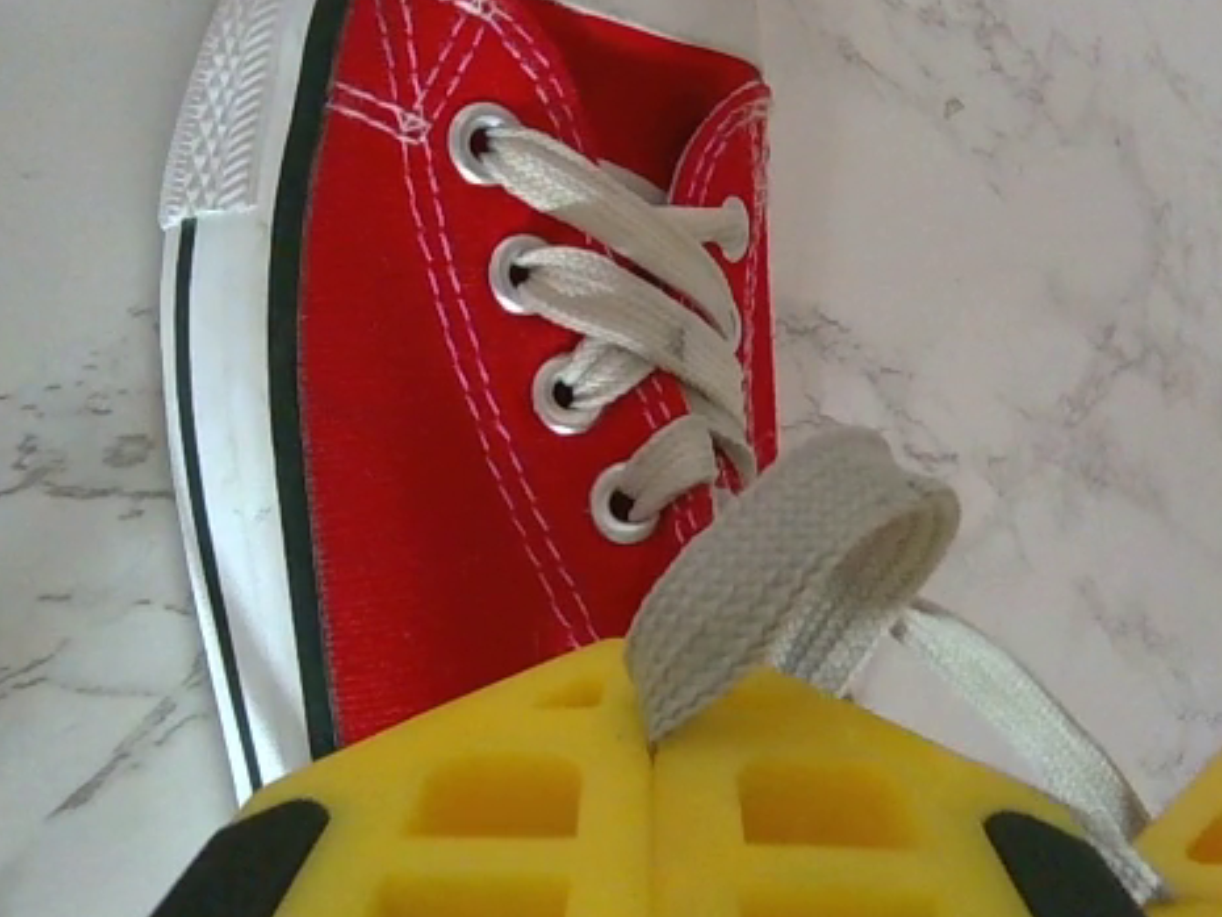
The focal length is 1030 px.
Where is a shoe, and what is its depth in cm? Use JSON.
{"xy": [466, 211], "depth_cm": 12.5}
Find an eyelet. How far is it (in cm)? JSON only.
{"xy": [476, 119], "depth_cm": 12.4}
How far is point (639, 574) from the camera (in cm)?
13.0
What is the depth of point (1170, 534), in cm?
41.6
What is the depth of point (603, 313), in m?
0.126
